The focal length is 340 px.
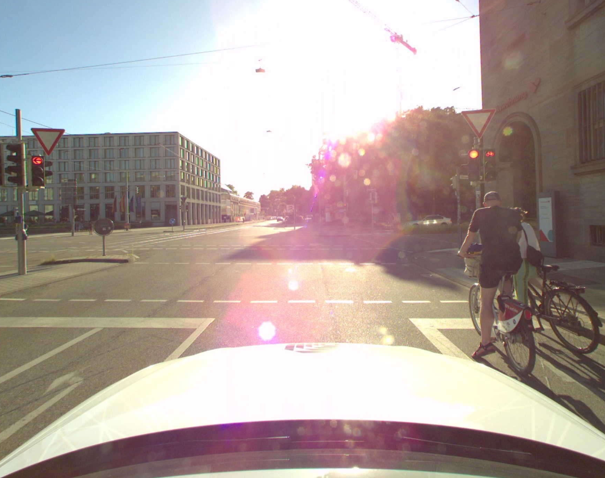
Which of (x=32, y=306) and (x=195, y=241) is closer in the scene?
(x=32, y=306)

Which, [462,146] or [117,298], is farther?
[462,146]

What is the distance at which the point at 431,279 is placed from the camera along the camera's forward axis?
8423 mm

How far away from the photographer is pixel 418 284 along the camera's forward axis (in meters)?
7.82

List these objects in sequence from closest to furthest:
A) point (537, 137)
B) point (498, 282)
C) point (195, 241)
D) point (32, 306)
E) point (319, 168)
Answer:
point (498, 282)
point (32, 306)
point (537, 137)
point (195, 241)
point (319, 168)

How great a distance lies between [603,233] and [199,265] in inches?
453

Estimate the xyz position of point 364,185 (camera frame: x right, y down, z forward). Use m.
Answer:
(7.89, -6.87, 42.96)

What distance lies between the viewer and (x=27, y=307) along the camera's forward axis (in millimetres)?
6067

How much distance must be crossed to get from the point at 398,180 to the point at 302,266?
34.2m

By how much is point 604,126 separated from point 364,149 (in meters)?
36.7

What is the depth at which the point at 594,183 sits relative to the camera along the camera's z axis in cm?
868

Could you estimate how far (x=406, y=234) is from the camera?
77.9 ft

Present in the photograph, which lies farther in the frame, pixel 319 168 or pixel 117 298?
pixel 319 168

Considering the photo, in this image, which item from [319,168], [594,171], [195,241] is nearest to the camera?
[594,171]

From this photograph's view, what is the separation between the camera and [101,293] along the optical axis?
23.4ft

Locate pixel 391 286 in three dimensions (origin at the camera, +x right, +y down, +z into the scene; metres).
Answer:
(2.00, 1.04, 7.67)

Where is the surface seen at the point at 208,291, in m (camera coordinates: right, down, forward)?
(-1.95, 1.07, 7.06)

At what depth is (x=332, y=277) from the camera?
8753 mm

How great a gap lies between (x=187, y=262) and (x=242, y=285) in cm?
479

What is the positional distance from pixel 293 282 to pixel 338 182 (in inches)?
1516

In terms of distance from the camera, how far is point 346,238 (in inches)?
878

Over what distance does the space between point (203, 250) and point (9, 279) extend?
762cm

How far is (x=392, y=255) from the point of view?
13.5m
